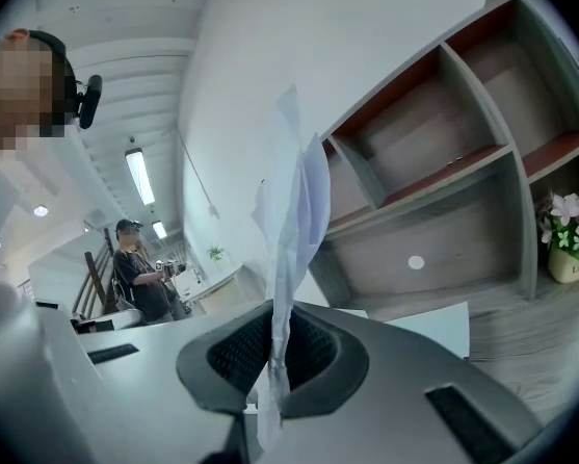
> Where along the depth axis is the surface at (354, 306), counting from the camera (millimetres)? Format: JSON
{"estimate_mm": 589}
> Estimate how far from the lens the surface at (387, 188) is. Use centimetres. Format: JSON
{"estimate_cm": 40.7}
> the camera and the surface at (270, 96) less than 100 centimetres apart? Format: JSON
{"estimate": true}
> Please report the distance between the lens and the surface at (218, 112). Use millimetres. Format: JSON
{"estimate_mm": 779}
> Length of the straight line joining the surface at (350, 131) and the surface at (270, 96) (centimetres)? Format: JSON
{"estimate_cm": 40.6}
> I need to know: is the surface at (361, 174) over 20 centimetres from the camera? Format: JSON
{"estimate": true}
